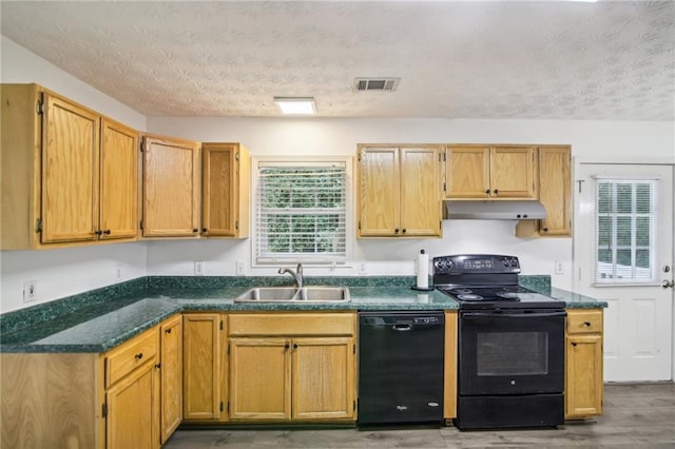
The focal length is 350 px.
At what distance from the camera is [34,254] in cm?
212

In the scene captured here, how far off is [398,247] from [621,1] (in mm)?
2240

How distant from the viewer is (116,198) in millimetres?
2338

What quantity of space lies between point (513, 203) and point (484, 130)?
811 mm

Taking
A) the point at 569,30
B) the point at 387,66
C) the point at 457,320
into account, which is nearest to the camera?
the point at 569,30

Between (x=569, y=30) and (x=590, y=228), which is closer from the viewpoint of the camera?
(x=569, y=30)

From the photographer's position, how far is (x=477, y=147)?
304 centimetres

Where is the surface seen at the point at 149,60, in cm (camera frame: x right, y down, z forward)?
(-118, -102, 217)

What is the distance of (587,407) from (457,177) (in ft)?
6.71

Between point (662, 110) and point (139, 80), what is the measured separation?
4325 mm

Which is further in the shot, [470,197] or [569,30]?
[470,197]

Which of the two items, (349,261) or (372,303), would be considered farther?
(349,261)

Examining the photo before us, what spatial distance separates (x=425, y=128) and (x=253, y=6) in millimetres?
2114

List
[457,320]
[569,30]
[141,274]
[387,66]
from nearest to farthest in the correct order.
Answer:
[569,30], [387,66], [457,320], [141,274]

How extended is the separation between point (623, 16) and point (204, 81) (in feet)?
8.09

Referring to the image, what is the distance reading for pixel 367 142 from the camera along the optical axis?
330 cm

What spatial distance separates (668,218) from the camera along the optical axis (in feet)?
11.2

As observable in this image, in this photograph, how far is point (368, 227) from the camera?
3.00 m

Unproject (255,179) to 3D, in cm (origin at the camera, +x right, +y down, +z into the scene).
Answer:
(-78, -43, 332)

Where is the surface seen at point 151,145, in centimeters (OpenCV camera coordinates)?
(-143, -61, 268)

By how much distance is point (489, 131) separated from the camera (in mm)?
3348

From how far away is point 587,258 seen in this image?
3400 mm

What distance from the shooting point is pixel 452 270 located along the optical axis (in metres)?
3.23
